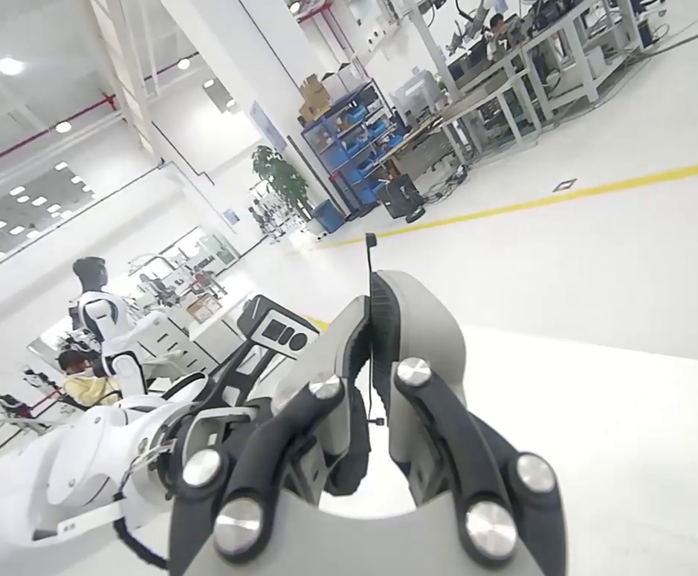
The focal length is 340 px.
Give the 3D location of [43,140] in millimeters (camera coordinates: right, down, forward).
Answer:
(-4863, -2364, 5668)

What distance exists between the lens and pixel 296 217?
5.91 meters

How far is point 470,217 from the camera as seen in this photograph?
2.79 m

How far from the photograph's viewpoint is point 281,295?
4457 millimetres

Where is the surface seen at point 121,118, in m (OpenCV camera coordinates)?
(-3.898, -2.922, 6.029)

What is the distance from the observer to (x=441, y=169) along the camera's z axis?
13.778 feet

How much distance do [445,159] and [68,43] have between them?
5.21m

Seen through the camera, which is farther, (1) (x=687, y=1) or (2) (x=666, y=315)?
(1) (x=687, y=1)

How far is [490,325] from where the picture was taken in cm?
162.2

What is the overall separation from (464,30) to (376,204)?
7.654ft

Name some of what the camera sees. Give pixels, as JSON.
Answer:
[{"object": "zip tie", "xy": [371, 240]}]

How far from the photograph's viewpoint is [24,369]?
548.7 centimetres

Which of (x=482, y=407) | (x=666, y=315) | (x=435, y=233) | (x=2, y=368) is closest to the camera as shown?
(x=482, y=407)

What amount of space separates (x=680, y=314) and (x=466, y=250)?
4.495 feet

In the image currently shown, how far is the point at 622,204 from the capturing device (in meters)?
1.70

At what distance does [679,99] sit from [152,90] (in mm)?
6856

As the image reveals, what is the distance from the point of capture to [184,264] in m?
6.06

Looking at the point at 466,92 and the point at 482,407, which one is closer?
the point at 482,407
